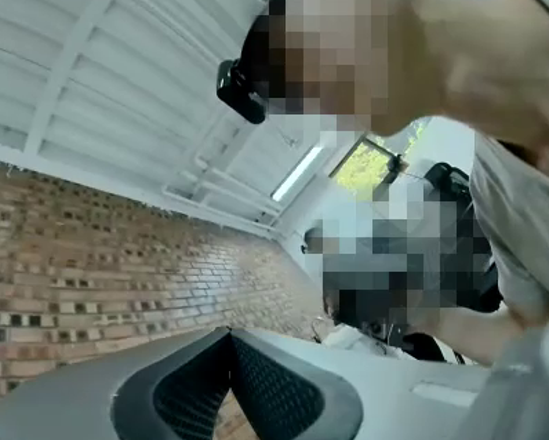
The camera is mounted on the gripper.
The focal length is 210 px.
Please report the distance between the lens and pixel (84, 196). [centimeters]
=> 107.5
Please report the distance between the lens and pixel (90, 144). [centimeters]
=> 124.1
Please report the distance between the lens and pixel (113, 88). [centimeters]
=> 114.1
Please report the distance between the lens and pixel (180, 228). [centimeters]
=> 185.7
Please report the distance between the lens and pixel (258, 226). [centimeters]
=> 392.6
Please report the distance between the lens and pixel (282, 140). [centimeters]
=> 298.4
